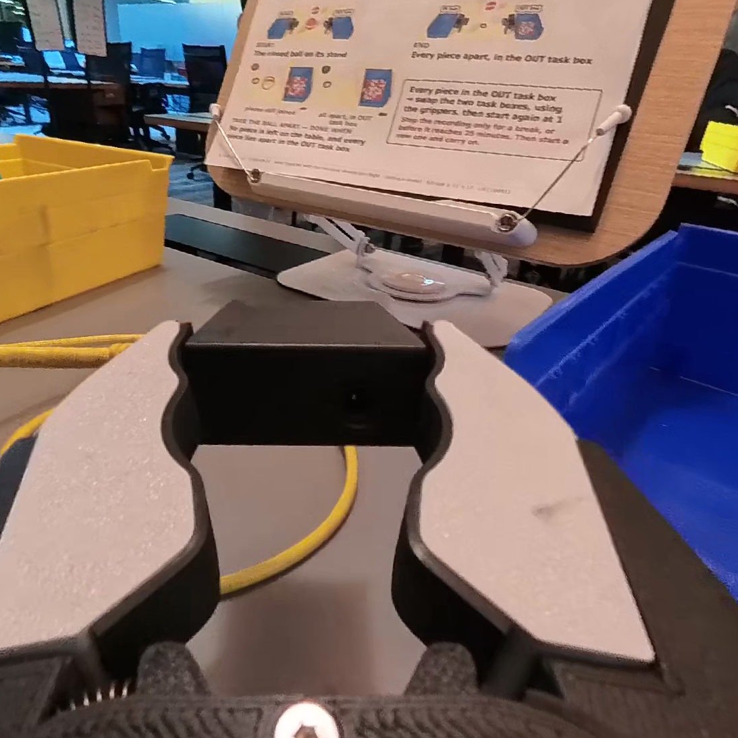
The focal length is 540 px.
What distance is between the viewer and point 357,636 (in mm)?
197

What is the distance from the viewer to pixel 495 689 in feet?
0.231

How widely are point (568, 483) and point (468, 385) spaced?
0.088 ft

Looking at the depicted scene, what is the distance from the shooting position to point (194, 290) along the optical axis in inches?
18.48

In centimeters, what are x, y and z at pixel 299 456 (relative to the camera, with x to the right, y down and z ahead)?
(-3.8, 4.5, 28.3)

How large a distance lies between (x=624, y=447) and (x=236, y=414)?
0.268 m

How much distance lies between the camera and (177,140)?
2243 millimetres

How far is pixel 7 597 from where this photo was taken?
6.2 centimetres

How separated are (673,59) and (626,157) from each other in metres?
0.060

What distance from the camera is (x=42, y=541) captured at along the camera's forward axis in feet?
0.226

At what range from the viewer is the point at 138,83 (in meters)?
4.258

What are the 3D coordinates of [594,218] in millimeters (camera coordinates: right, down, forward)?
(130, -90, 338)

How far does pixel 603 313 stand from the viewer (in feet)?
0.889

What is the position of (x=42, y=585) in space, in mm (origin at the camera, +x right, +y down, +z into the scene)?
(-41, 27, 64)

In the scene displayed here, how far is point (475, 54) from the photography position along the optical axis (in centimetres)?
36.9
